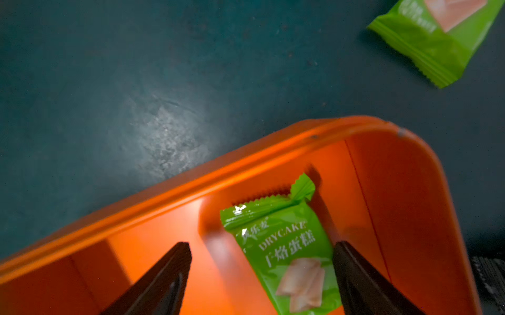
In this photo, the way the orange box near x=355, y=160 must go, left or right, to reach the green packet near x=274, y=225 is left.
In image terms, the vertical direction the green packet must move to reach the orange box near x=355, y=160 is up.
